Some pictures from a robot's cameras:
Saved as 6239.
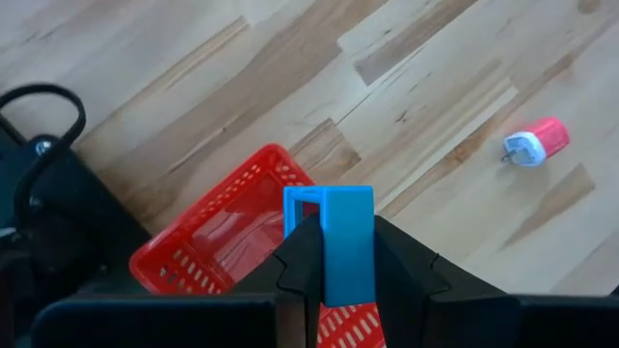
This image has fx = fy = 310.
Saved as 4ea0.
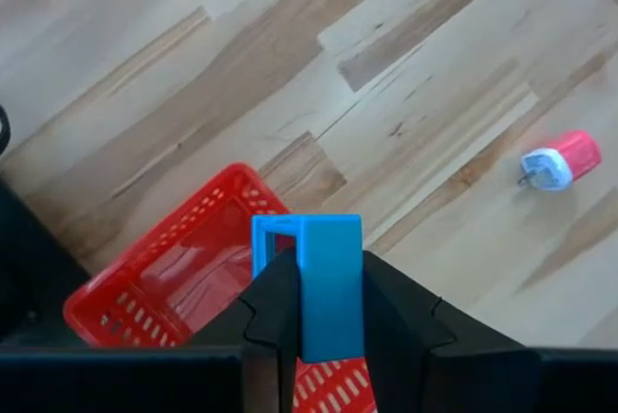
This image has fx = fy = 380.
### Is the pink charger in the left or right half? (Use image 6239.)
Right

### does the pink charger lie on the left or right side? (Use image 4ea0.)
Right

